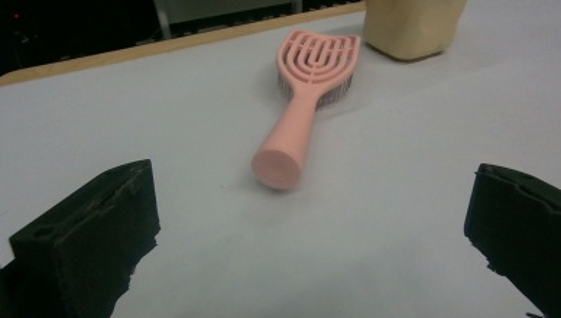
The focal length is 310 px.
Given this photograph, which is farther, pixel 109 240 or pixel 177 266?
pixel 177 266

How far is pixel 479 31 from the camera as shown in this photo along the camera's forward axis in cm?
41.0

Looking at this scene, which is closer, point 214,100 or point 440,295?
point 440,295

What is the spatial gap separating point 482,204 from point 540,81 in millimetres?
325

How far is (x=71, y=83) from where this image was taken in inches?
13.10

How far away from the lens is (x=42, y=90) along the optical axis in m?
0.32

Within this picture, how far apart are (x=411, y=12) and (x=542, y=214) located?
0.990 feet

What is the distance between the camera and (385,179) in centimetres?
21.4

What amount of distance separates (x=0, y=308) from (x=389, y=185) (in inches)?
7.82

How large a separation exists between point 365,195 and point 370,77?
0.17 metres

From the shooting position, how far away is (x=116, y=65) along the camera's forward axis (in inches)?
14.27

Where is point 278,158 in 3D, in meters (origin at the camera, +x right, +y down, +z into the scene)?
(-0.001, 0.000, 0.185)

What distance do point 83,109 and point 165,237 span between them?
0.607ft

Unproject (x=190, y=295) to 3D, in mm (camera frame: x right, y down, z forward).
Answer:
(-46, 69, 157)

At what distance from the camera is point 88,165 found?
234 mm

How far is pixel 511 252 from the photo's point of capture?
0.234 feet

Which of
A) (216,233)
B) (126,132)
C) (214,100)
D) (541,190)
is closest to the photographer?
(541,190)

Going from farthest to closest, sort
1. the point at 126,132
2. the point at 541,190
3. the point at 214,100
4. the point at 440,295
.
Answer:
the point at 214,100 > the point at 126,132 > the point at 440,295 > the point at 541,190

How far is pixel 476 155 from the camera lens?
0.23 metres

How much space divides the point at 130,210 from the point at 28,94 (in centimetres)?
33.6

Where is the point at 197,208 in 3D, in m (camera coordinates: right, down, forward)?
(-0.053, 0.032, 0.199)

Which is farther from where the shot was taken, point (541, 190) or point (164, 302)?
point (164, 302)

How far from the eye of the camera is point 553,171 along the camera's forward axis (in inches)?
8.46
